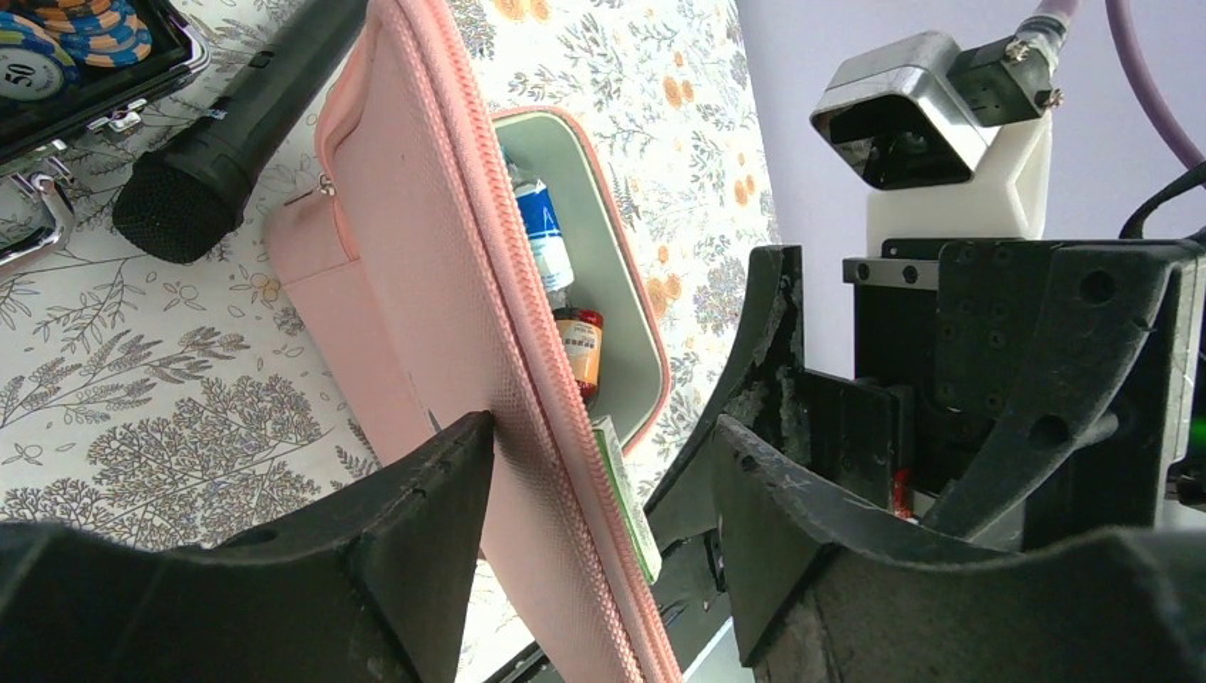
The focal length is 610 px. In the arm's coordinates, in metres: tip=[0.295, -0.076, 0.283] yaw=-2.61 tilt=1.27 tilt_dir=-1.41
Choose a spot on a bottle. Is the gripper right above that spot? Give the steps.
Bottle: pixel (534, 199)
Where the gripper would land: (209, 455)
Offset right in the picture ≈ 0.183 m
Offset up in the picture ≈ 0.201 m
Picture right, in the arm's axes = (cos(yaw), sin(yaw)) = (cos(-2.61), sin(-2.61)) = (-0.862, -0.507)
Picture up, in the arm's axes = (-sin(yaw), cos(yaw)) = (0.507, -0.862)
Move = offset right * picture right + offset up * picture up = 0.183 * (-0.862, -0.507) + 0.201 * (0.507, -0.862) = (-0.056, -0.266) m
Target = tip + move = (0.295, -0.076) + (-0.056, -0.266) = (0.239, -0.342) m
Length of the move = sqrt((-0.056)^2 + (-0.266)^2) = 0.272 m
Lined up (within 0.02 m)? 0.272 >= 0.02, so no
